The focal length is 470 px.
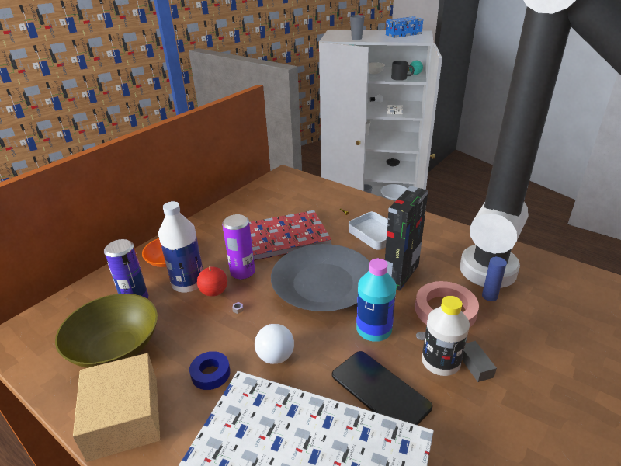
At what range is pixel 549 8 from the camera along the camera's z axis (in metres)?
0.668

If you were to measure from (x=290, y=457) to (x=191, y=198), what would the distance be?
0.819 m

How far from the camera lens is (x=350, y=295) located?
932mm

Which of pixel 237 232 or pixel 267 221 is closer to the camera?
pixel 237 232

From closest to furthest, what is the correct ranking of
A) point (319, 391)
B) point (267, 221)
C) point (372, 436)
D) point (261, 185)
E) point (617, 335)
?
point (372, 436) < point (319, 391) < point (617, 335) < point (267, 221) < point (261, 185)

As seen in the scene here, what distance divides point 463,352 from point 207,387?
41.7 centimetres

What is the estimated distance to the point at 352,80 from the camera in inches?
96.44

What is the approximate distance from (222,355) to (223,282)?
174 mm

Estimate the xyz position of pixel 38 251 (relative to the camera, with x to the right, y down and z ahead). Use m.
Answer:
(-0.567, 0.038, 0.982)

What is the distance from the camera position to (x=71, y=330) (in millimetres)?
836

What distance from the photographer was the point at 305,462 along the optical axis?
60.9cm

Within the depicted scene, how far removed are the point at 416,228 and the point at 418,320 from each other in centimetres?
17.6

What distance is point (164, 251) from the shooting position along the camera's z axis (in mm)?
916

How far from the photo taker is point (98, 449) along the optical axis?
2.174ft

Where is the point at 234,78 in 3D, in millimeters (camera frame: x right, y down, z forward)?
(-436, -893, 2718)

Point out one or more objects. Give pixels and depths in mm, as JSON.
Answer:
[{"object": "box", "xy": [116, 408], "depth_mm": 668}, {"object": "cylinder", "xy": [494, 279], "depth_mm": 888}, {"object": "phone", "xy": [381, 389], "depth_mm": 747}, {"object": "bottle", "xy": [376, 302], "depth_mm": 789}]

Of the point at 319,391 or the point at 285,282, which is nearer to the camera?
the point at 319,391

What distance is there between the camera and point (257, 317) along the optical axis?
2.954 ft
